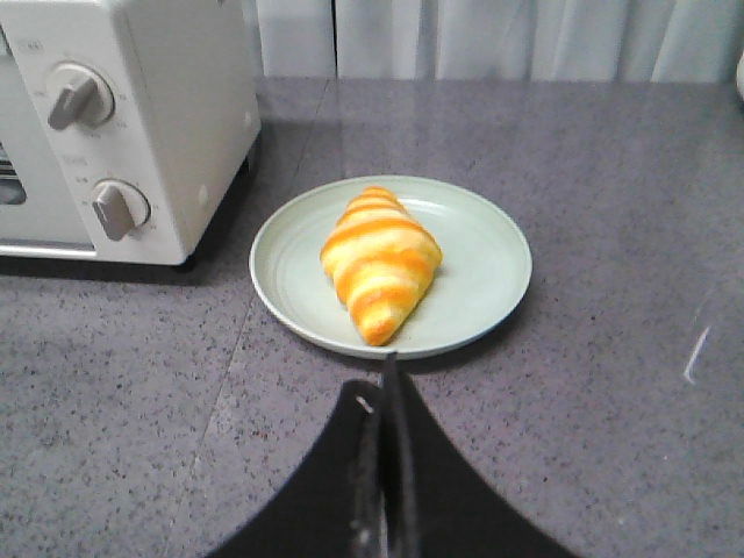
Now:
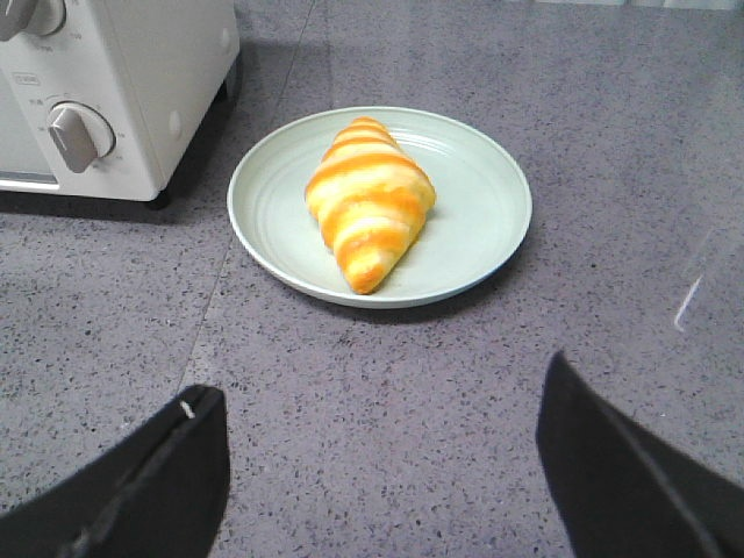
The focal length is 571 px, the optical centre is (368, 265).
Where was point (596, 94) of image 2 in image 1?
[590, 161]
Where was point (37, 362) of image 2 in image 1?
[72, 414]
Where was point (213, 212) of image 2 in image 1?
[235, 273]
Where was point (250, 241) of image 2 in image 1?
[270, 299]
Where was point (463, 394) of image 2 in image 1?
[472, 440]
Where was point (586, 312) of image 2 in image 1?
[588, 361]
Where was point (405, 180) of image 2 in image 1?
[413, 242]
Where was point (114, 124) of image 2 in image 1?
[150, 198]
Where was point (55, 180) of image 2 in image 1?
[93, 248]
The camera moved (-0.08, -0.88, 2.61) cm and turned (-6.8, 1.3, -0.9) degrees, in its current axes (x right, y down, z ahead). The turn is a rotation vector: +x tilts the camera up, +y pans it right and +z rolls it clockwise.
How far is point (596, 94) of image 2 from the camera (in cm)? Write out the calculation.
In image 1: (590, 161)
Lens distortion: small
With the camera's turn undone = (590, 161) rotated by (6.8, -1.3, 0.9) degrees = (584, 94)
Shift in x = 584 − 596 = -12 px
Pixels from centre = 584 − 368 = 216 px
Depth = (focal length × move right − pixels from centre × move ahead) / shift = (571 × (-0.08) − 216 × 2.61) / (-12) = (-45.68 − 563.76) / (-12) = -609.44 / (-12) = 50.8 cm
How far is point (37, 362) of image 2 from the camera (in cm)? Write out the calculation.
In image 1: (72, 414)
Lens distortion: small
With the camera's turn undone = (72, 414) rotated by (6.8, -1.3, 0.9) degrees = (61, 340)
Shift in x = 61 − 37 = 24 px
Pixels from centre = 61 − 368 = -307 px
Depth = (focal length × move right − pixels from centre × move ahead) / shift = (571 × (-0.08) − (-307) × 2.61) / 24 = (-45.68 − (-801.27)) / 24 = 755.59 / 24 = 31.5 cm
